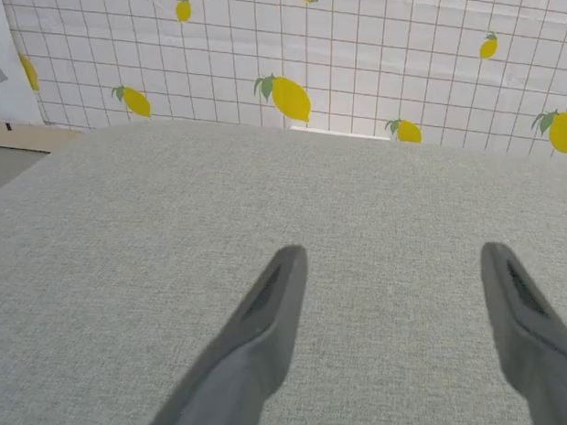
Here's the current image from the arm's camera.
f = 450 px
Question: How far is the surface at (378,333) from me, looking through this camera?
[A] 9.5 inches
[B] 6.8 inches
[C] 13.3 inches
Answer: A

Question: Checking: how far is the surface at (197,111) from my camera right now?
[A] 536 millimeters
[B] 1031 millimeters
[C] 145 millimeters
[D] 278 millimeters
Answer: B

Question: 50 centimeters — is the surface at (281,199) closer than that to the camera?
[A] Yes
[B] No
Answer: A

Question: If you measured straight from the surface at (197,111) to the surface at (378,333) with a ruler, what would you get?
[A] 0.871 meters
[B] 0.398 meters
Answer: A

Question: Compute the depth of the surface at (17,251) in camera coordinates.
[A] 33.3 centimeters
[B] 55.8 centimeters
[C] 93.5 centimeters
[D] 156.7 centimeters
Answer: A

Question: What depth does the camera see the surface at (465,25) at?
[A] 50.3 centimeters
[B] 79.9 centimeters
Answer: B

